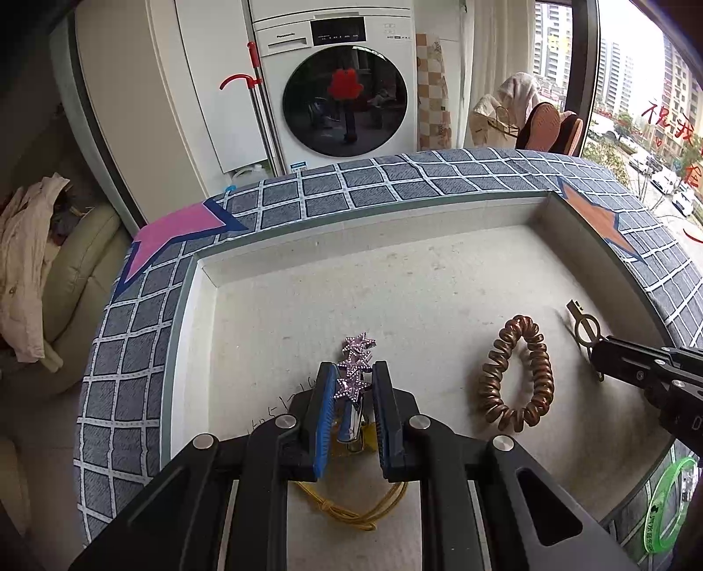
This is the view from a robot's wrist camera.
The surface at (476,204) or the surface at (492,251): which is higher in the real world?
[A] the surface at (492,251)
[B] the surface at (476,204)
[B]

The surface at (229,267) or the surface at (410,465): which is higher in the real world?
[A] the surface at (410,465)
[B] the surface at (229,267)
[A]

